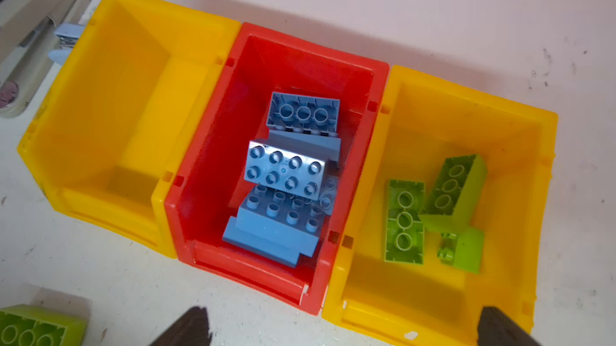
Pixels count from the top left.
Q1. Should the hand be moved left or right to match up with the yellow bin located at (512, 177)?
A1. Right

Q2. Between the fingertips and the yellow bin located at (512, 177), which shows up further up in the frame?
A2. The yellow bin located at (512, 177)

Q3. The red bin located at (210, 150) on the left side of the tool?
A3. Yes

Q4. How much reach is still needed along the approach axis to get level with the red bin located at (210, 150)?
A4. 0.134 m

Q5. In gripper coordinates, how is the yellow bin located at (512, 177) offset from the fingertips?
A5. Right 0.131 m, then down 0.023 m, then forward 0.125 m

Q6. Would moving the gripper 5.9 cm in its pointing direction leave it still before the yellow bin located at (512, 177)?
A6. Yes

